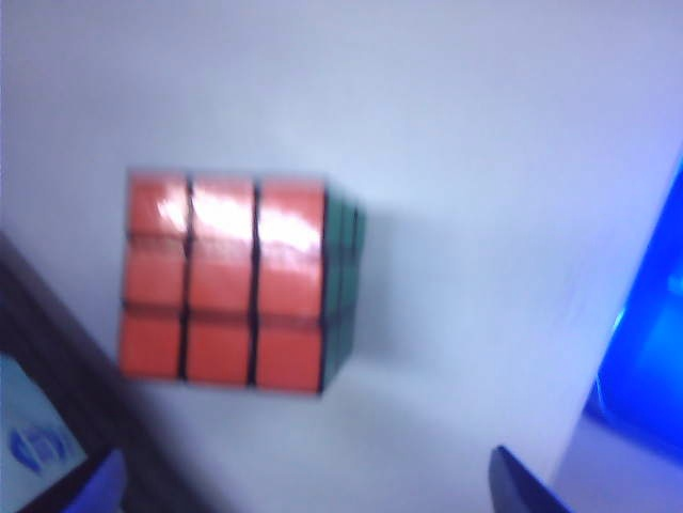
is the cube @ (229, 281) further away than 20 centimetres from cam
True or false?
False
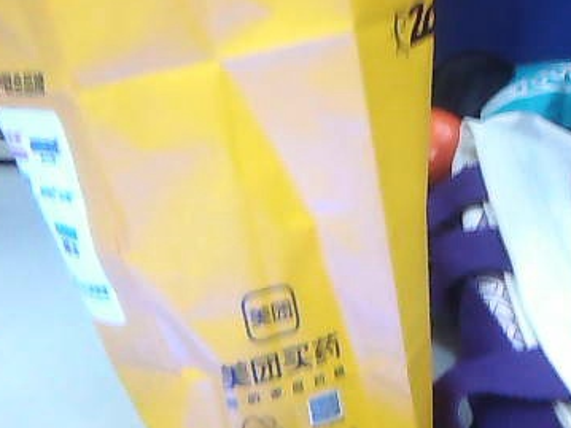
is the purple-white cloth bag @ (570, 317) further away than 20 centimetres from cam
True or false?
True
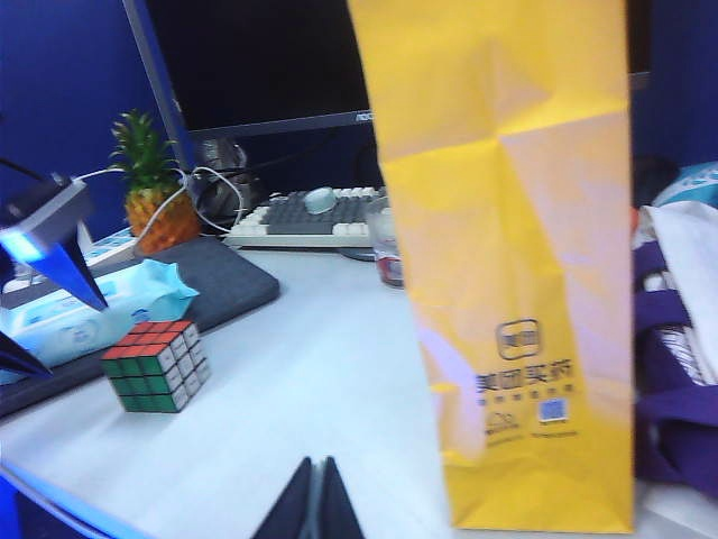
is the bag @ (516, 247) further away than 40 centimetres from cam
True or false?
False
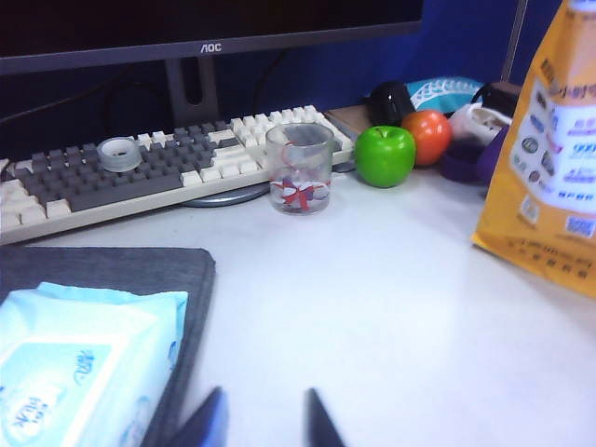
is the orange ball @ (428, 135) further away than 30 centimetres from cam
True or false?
True
